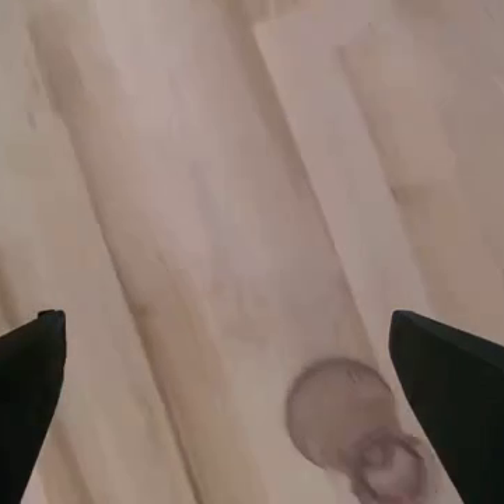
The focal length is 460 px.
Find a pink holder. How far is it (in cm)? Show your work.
Location: (345, 419)
Endpoints: (315, 464), (396, 415)
Span in the image = √((396 - 315)² + (464 - 415)²) = 95 px
True span ≈ 6.1 cm
Depth = focal length · true span / span in the image = 460 · 6.1 / 95 = 29.5 cm
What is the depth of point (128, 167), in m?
0.302
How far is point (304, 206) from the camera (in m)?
0.295
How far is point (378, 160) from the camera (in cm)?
29.4
